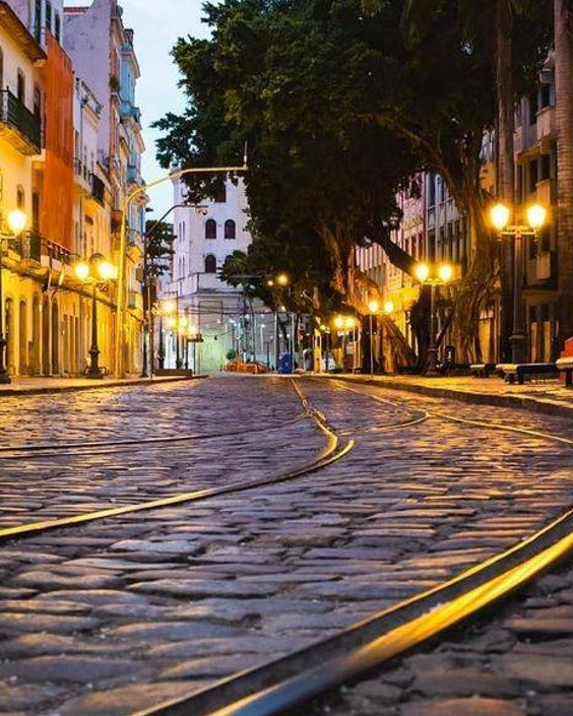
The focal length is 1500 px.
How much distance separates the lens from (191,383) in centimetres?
4447

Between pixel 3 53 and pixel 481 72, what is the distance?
14742 millimetres

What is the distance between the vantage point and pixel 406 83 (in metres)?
38.8

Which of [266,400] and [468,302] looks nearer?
[266,400]

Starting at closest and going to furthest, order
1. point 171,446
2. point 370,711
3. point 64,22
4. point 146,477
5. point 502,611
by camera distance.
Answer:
point 370,711 < point 502,611 < point 146,477 < point 171,446 < point 64,22

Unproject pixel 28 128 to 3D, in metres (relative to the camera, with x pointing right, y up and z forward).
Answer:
(-8.09, 7.21, 46.75)

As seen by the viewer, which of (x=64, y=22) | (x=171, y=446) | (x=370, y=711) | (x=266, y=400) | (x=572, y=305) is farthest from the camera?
(x=64, y=22)

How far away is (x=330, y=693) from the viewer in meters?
3.26

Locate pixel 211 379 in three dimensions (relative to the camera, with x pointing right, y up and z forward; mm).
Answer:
(-2765, -789, 55711)

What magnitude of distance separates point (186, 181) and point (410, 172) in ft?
26.4

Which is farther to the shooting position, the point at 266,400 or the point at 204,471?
the point at 266,400

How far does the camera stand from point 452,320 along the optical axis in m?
40.5

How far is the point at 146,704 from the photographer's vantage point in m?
3.20

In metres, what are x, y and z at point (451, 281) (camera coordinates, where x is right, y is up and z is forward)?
(5.19, 2.40, 47.50)

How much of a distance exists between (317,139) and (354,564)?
35.3 m

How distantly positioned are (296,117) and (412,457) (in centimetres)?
2863

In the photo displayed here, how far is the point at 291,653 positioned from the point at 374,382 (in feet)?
123

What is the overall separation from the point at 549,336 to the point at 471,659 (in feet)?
165

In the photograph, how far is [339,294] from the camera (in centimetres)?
5989

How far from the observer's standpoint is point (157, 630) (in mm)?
4100

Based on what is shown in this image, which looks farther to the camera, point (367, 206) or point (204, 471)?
point (367, 206)

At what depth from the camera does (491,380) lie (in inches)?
1332

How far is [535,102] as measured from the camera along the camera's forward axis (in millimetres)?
53209
